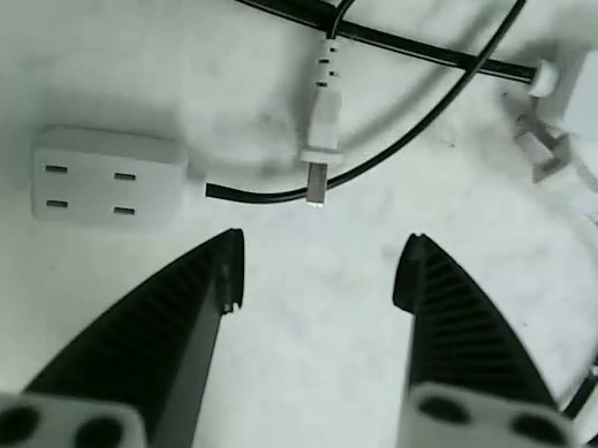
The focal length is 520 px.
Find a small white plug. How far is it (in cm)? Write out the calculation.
Location: (322, 152)
Edges: (321, 54), (321, 205)
Apparent size = 205 - 54 = 151 px
Physical size ~ 4.9 cm
Distance = focal length * physical size / apparent size = 520 * 4.9 / 151 = 16.9 cm
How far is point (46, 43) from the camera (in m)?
0.171
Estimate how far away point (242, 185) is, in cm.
18.8
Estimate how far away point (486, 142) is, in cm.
18.6
